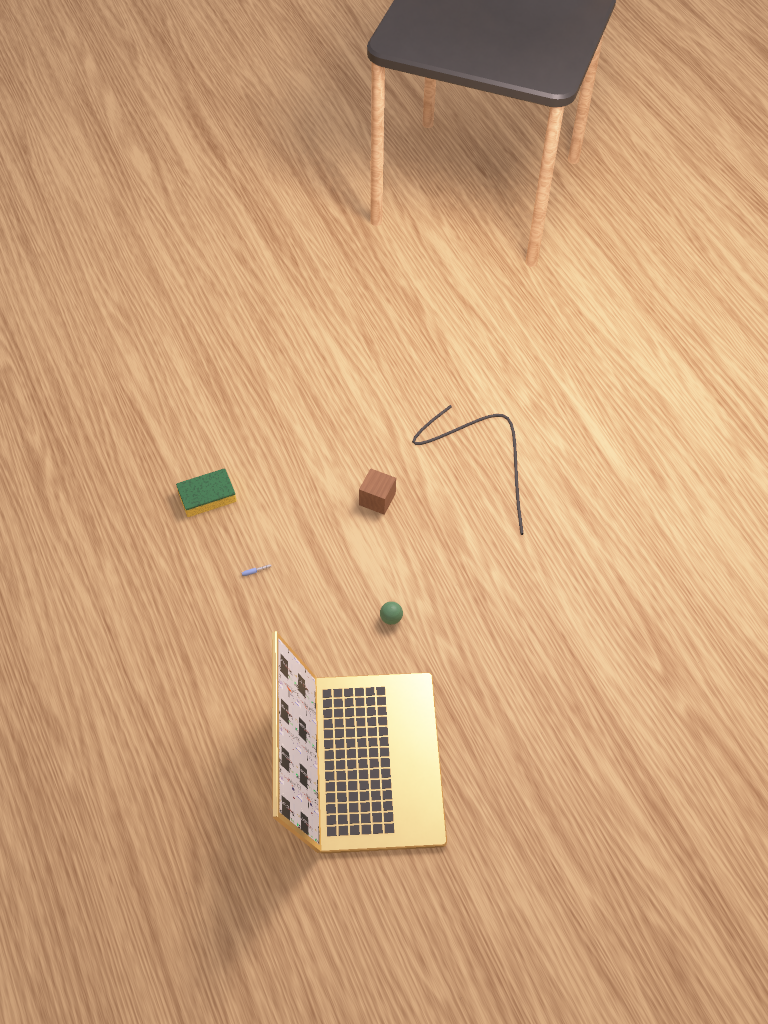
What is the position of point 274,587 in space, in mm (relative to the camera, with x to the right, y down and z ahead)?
(-206, 142, 2171)

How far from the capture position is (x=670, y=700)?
205.5 centimetres

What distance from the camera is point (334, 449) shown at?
2.352 metres

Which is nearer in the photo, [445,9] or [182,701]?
[182,701]

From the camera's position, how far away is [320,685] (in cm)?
204.8

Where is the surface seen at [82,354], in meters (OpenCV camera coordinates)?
(-0.648, -0.338, 2.483)

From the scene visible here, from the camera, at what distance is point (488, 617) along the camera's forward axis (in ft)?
7.030

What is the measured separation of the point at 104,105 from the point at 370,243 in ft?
2.752

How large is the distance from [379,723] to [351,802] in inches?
5.85

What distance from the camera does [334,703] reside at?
202.9 cm

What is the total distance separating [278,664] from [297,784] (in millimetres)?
193

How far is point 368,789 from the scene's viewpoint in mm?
1943

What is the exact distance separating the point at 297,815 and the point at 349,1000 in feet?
0.945

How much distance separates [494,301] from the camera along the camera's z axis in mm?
2587

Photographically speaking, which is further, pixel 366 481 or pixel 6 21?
pixel 6 21

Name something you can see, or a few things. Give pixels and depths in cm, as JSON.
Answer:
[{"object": "block", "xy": [377, 491], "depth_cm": 222.9}]

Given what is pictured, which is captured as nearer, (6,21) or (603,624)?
(603,624)

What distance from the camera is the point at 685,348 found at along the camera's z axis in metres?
2.518
